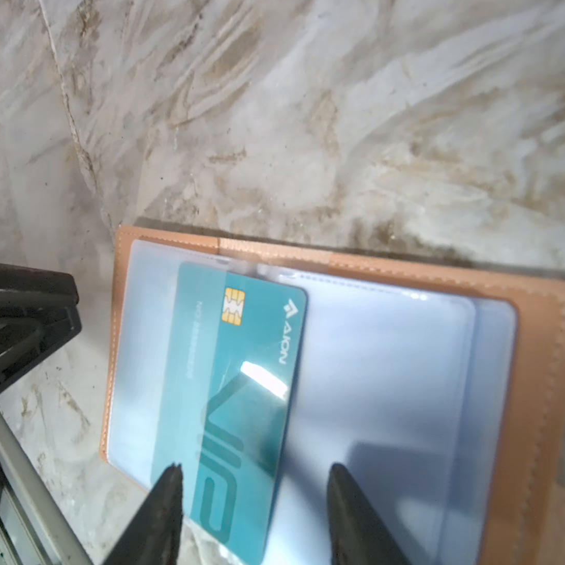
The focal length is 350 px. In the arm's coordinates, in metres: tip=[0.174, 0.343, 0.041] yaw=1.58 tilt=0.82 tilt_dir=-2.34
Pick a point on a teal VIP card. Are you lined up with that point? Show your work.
Teal VIP card: at (237, 388)
Spot straight below the gripper: (281, 465)
Gap right in the picture ≈ -0.016 m
Gap up in the picture ≈ 0.020 m
Picture right, in the arm's axes = (cos(yaw), sin(yaw)) = (cos(1.58), sin(1.58)) = (-0.009, 1.000)
Picture up, in the arm's axes = (-sin(yaw), cos(yaw)) = (-1.000, -0.009)
Move = gap right * picture right + gap up * picture up = -0.016 * (-0.009, 1.000) + 0.020 * (-1.000, -0.009) = (-0.020, -0.016) m
Goal = tip + move = (0.174, 0.343) + (-0.020, -0.016) = (0.154, 0.327) m
Length of the move = sqrt((-0.020)^2 + (-0.016)^2) = 0.026 m
Lined up (within 0.02 m)? 0.026 >= 0.02, so no
